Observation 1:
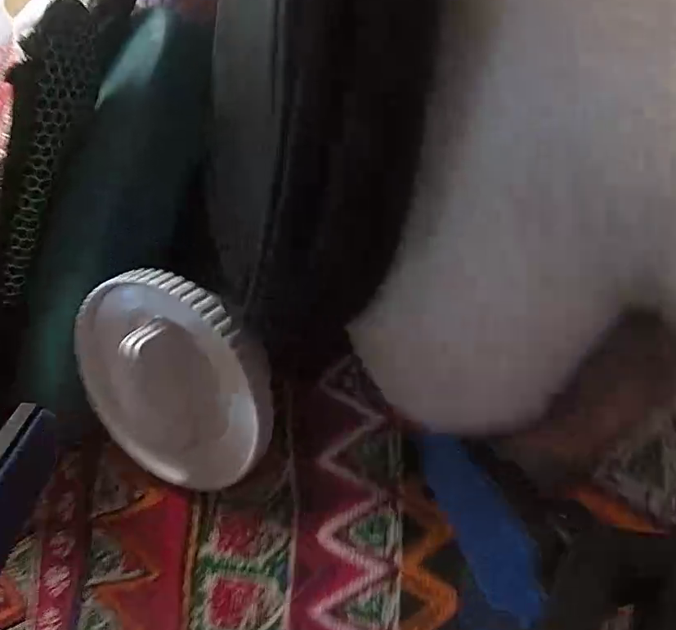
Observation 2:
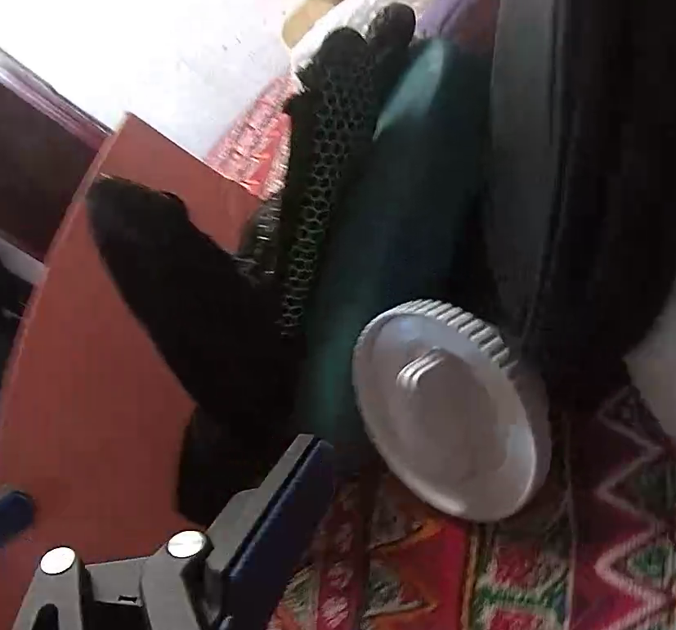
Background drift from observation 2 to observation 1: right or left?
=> Left
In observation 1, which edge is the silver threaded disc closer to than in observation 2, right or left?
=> Left
